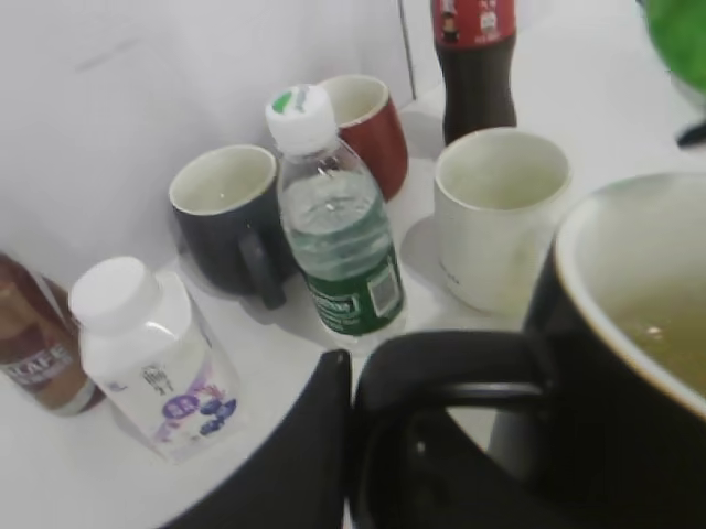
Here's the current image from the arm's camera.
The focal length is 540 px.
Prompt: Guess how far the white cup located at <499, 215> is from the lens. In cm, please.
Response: About 30.2 cm.

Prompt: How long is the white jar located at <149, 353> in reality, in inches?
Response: Approximately 5.0 in.

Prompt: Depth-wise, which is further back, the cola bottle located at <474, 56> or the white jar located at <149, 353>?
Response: The more distant is the cola bottle.

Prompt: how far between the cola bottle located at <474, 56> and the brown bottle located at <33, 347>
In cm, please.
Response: Best guess: 34.7 cm.

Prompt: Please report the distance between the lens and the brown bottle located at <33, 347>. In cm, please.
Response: Approximately 32.2 cm.

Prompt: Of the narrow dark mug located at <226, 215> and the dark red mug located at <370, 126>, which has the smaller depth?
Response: The narrow dark mug is closest.

